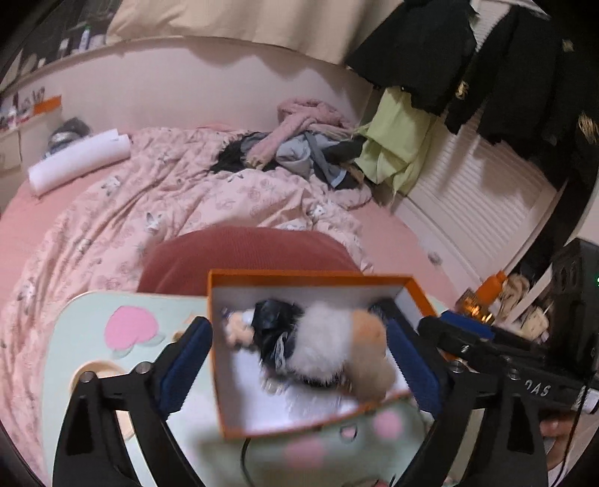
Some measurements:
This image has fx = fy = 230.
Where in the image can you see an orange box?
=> (311, 277)
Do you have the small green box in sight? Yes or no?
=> No.
